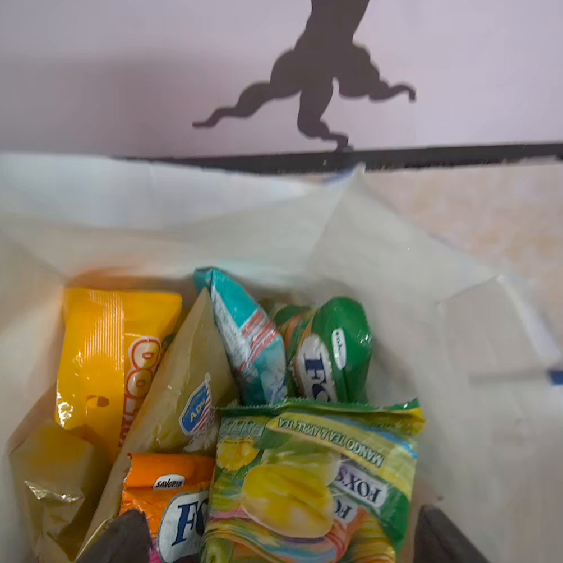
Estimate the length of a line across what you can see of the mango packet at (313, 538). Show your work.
Physical size ≈ 9.5 cm
Edges: (209, 514), (395, 558)
Apparent size = sqrt((395 - 209)^2 + (558 - 514)^2) = 191 px
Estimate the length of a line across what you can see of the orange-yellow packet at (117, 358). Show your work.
Physical size ≈ 9.7 cm
Edges: (110, 459), (123, 291)
Apparent size = sqrt((123 - 110)^2 + (459 - 291)^2) = 169 px
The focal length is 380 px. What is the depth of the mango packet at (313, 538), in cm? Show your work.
Distance = focal length * physical size / apparent size = 380 * 9.5 / 191 = 18.9 cm
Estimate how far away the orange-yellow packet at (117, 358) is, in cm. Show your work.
Distance = focal length * physical size / apparent size = 380 * 9.7 / 169 = 21.8 cm
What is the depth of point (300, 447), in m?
0.199
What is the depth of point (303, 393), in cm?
26.4
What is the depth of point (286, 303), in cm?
30.7
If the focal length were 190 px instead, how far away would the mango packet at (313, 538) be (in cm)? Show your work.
Distance = focal length * physical size / apparent size = 190 * 9.5 / 191 = 9.5 cm
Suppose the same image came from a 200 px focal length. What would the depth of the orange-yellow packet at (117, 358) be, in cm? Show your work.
Distance = focal length * physical size / apparent size = 200 * 9.7 / 169 = 11.5 cm
